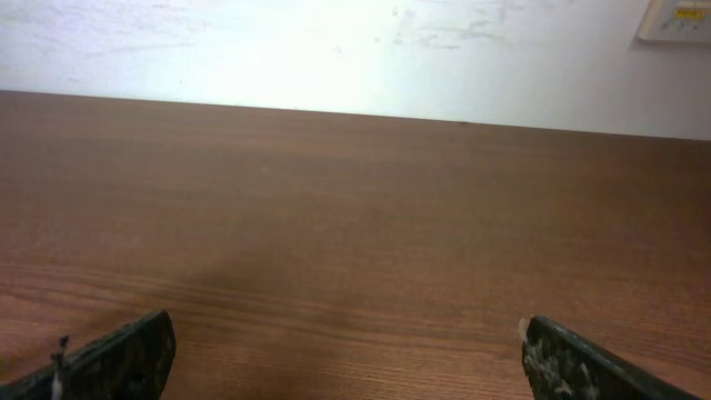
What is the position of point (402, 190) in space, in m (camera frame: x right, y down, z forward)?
(0.058, -0.011, 0.419)

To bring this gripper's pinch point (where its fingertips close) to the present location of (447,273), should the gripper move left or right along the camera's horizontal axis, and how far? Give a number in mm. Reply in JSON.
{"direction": "right", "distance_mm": 83}

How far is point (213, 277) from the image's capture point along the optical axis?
0.989 ft

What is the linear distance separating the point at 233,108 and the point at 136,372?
576mm

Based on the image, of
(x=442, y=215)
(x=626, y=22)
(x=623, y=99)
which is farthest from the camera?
(x=623, y=99)

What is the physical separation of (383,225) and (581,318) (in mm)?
185

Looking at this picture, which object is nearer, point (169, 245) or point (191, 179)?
point (169, 245)

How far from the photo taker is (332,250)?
0.334m

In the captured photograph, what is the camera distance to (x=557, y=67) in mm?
532

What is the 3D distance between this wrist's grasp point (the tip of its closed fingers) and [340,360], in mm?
168

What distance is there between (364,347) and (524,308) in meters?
0.135

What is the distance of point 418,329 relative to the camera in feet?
0.880

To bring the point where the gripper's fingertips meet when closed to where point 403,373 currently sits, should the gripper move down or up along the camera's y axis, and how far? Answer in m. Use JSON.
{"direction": "down", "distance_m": 0.081}

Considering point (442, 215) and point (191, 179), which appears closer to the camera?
point (442, 215)

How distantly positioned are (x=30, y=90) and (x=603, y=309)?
2.907ft

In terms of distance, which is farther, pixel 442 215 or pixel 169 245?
pixel 442 215

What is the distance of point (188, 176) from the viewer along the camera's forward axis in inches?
16.88

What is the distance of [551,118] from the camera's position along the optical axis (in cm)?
57.5

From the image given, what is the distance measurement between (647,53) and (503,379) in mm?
534

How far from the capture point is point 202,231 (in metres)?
0.349

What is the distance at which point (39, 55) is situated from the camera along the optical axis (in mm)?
590

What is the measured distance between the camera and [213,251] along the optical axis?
1.071 feet

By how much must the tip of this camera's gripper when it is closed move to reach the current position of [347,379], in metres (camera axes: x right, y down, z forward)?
(-0.003, 0.083, 0.140)

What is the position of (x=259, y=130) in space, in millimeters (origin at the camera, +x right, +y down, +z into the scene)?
(-138, -103, 537)

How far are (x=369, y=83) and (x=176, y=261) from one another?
1.292 feet

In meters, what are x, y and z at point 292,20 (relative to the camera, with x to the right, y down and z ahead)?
(-0.088, -0.264, 0.529)

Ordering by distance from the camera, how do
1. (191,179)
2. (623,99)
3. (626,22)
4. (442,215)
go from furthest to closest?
(623,99), (626,22), (191,179), (442,215)
